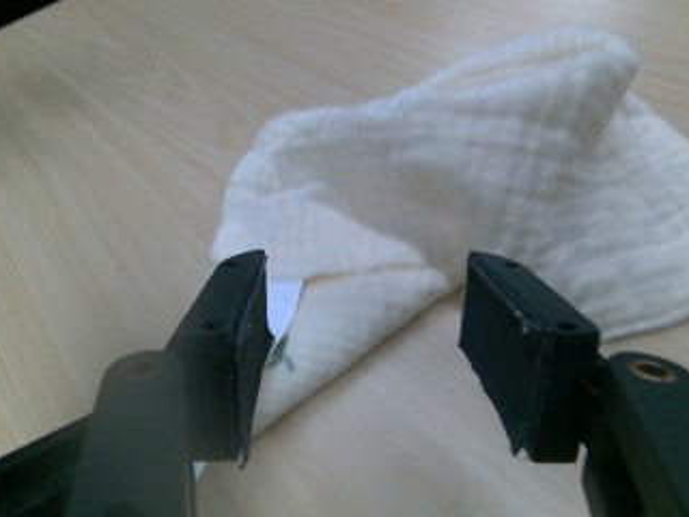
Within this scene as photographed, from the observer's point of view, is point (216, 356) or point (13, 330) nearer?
point (216, 356)

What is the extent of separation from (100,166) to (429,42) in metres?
0.218

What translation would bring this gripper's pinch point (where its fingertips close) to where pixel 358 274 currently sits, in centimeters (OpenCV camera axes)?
(0.2, 0.0, 8.2)

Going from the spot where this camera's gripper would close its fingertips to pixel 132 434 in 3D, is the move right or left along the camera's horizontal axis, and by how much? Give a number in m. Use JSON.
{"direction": "left", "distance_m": 0.029}

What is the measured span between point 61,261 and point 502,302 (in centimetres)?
22.1

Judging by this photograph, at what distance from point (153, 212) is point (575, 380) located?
0.715 ft

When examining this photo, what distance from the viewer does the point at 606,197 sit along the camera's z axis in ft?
0.673

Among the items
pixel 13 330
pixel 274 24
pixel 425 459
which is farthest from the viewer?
pixel 274 24

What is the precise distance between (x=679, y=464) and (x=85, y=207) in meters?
0.270

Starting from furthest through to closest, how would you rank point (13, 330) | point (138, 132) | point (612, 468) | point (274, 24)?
1. point (274, 24)
2. point (138, 132)
3. point (13, 330)
4. point (612, 468)

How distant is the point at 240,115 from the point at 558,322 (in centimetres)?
24.9

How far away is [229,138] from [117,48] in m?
0.179

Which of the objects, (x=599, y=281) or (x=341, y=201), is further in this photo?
(x=341, y=201)

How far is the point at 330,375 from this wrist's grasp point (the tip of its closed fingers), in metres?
0.068

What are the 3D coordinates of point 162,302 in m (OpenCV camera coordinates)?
(-0.080, 0.019, 0.202)

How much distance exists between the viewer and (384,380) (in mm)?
168

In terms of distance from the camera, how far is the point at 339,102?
27.3 cm

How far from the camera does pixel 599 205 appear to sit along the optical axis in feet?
0.664

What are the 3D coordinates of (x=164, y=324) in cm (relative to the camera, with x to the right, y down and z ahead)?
(-7.6, 2.8, 19.5)

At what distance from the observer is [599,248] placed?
189 mm

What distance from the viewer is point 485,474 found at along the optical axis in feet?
0.475

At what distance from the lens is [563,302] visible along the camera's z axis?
80mm

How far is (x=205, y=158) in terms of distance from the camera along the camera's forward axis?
0.852 ft

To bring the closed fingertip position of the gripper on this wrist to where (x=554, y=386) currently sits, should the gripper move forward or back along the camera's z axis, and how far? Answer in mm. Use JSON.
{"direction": "back", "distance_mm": 41}

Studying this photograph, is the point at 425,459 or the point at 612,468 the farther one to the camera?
the point at 425,459

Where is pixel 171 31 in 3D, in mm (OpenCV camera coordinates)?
(-139, -183, 368)

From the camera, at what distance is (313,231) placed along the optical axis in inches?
8.10
